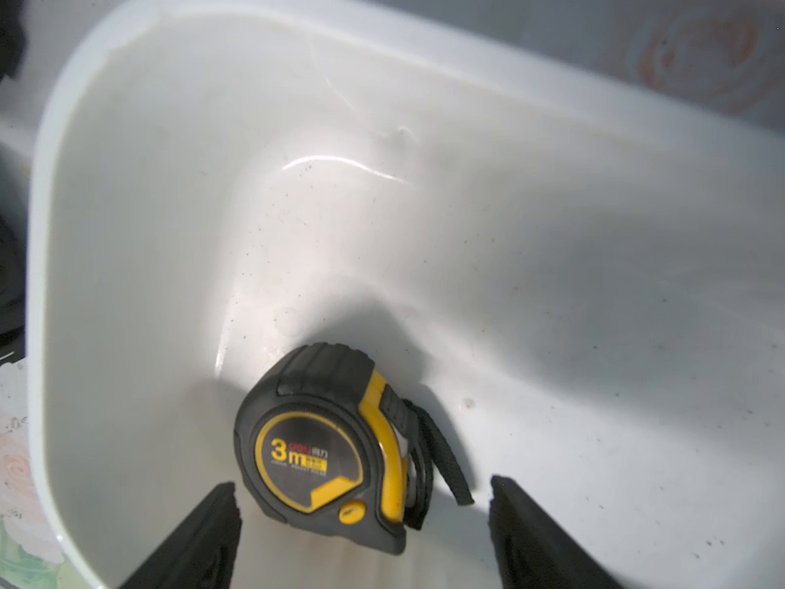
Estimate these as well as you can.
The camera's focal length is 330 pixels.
The white storage box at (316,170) sits four inches from the gripper's fingertips.
